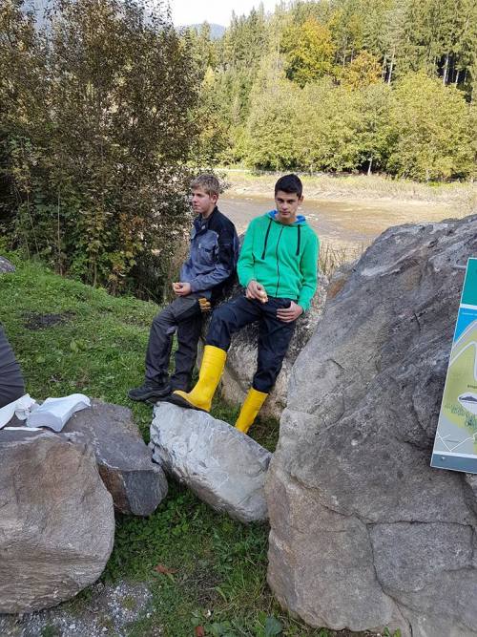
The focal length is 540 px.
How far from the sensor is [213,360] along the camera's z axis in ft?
12.6

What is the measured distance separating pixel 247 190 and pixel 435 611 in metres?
36.7

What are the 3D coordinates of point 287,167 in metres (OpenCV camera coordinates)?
(4.38, -13.45, 48.03)

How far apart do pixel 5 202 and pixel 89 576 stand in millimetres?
8518

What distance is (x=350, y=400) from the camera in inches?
104

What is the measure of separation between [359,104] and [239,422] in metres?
46.7

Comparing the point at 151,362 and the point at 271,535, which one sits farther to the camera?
the point at 151,362

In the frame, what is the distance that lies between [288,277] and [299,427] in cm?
151

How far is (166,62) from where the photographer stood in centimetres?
880

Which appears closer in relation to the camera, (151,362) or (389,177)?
(151,362)

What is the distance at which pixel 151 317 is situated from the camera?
7098 millimetres

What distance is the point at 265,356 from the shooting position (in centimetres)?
395

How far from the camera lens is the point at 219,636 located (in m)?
2.58

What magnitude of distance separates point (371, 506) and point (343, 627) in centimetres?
62

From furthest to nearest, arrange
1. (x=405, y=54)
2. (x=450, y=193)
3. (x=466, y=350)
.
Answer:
(x=405, y=54) > (x=450, y=193) > (x=466, y=350)

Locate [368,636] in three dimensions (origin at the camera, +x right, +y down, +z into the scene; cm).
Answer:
(61, 148, 251)

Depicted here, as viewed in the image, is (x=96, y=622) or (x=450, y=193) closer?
(x=96, y=622)

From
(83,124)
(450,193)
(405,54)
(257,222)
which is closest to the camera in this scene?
(257,222)

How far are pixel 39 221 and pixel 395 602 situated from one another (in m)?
8.45

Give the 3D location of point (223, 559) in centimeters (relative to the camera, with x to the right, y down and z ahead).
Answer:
(-8, 134, 300)

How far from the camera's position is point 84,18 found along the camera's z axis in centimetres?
851

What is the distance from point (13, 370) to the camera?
9.97ft

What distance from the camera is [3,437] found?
2.65m
